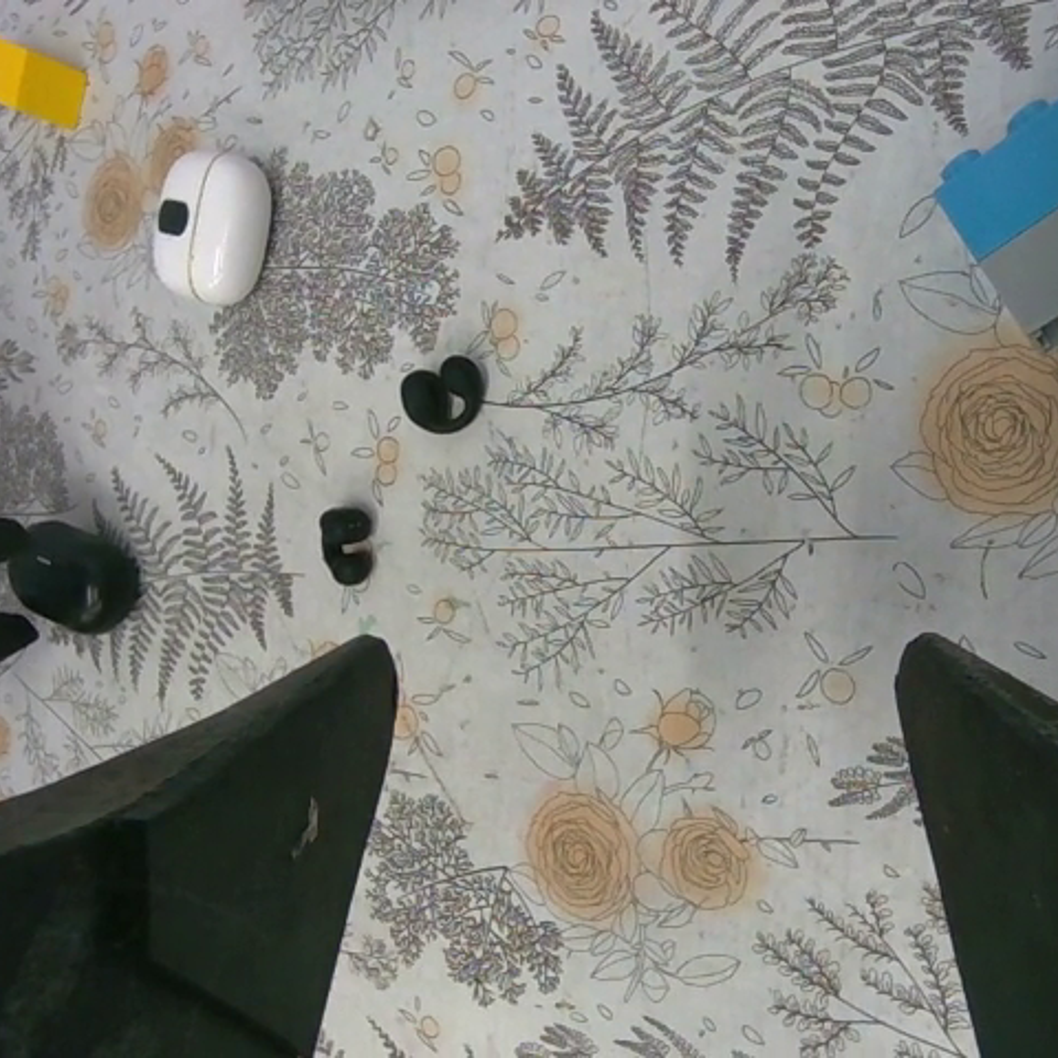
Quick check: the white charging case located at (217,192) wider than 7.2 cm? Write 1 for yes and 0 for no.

0

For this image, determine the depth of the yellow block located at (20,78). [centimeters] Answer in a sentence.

From where the picture was taken, the yellow block located at (20,78) is about 38.3 cm away.

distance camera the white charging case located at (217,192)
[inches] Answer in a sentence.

The distance from the camera to the white charging case located at (217,192) is 12.9 in.

